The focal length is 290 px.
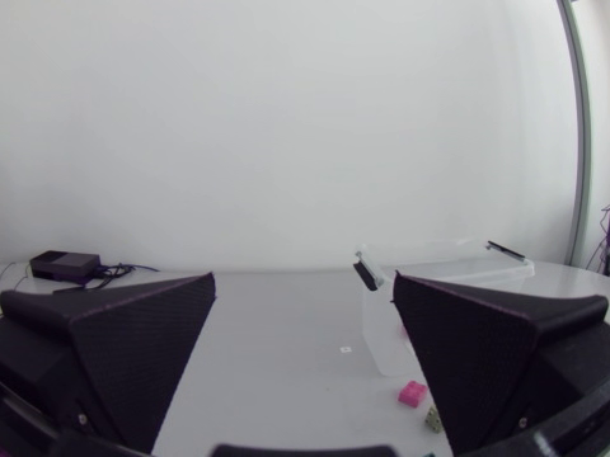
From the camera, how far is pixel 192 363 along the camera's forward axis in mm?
417

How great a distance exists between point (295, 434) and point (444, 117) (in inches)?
35.68

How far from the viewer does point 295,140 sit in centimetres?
75.6

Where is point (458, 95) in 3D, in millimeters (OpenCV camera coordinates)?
(508, -427, 778)

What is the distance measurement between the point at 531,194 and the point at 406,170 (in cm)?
63.4

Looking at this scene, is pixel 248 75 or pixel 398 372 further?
pixel 248 75

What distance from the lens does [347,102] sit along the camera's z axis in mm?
747

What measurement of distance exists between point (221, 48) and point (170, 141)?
300 millimetres

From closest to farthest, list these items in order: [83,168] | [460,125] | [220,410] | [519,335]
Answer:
[519,335], [220,410], [83,168], [460,125]

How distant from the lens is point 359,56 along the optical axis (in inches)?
28.25

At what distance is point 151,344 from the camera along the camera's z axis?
63 mm

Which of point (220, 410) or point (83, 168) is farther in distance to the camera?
point (83, 168)

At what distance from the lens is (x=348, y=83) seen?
734 mm

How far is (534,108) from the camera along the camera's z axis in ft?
2.70

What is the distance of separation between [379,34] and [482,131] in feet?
1.56

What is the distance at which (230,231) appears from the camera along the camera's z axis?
2.603 ft

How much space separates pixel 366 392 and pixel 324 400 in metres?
0.06

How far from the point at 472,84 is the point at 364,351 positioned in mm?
896

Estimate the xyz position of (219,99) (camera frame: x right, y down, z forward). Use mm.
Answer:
(-235, -349, 704)

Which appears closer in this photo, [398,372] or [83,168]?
[398,372]

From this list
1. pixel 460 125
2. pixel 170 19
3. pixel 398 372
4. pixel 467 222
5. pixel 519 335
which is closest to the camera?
pixel 519 335

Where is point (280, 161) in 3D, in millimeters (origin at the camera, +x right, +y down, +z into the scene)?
(-67, -181, 765)

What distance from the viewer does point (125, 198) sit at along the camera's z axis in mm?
732
